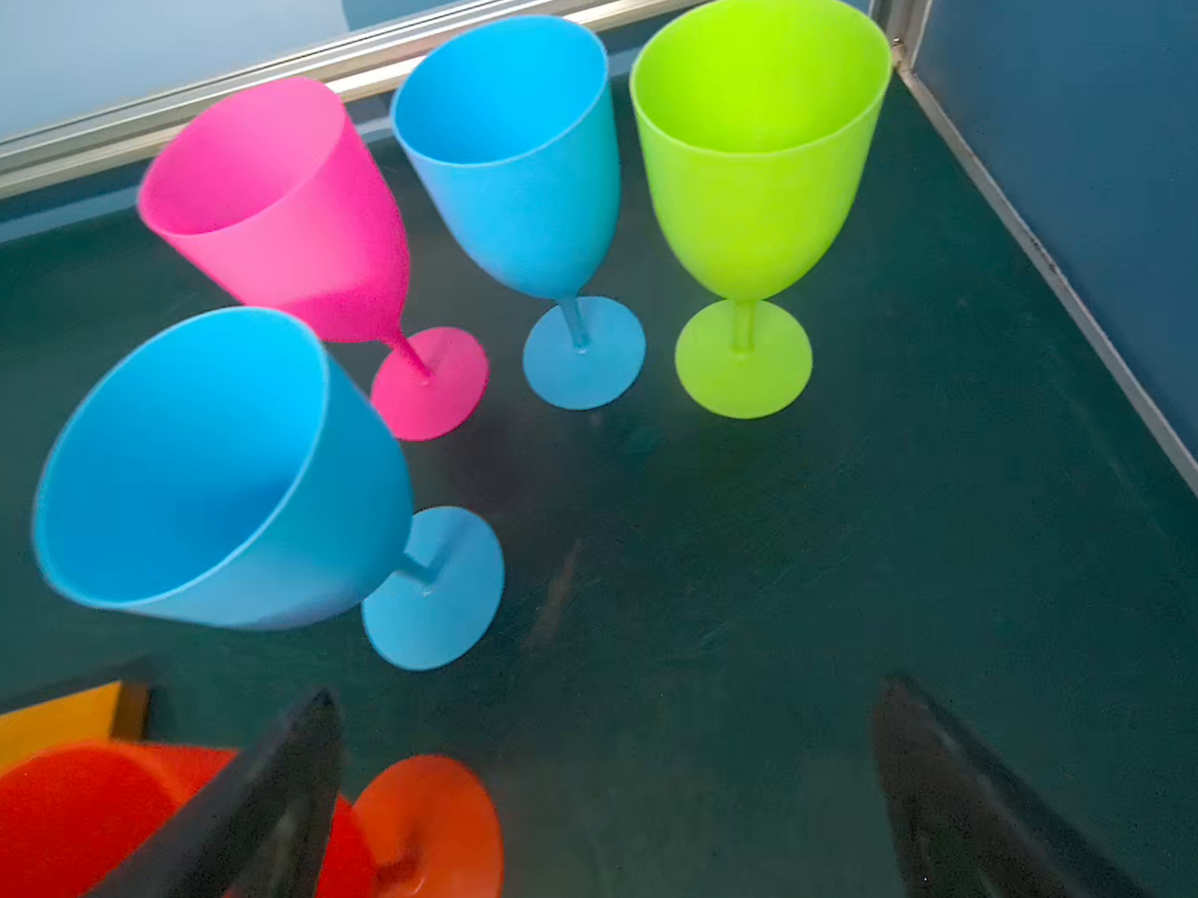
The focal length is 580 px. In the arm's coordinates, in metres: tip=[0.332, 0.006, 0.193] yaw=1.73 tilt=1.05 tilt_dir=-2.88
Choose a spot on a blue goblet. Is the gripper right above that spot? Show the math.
Blue goblet: pixel (505, 134)
Spot straight below the gripper: (665, 748)
Error right in the image ≈ -0.047 m
Error up in the image ≈ 0.221 m
Image right, in the arm's axes = (cos(yaw), sin(yaw)) = (cos(1.73), sin(1.73)) = (-0.159, 0.987)
Image up, in the arm's axes = (-sin(yaw), cos(yaw)) = (-0.987, -0.159)
Move = error right × image right + error up × image up = -0.047 × (-0.159, 0.987) + 0.221 × (-0.987, -0.159) = (-0.211, -0.082) m
New position = tip + move = (0.332, 0.006) + (-0.211, -0.082) = (0.121, -0.076) m
Length of the move = √((-0.211)² + (-0.082)²) = 0.226 m
Lined up (within 0.02 m)? 0.226 ≥ 0.02, so no
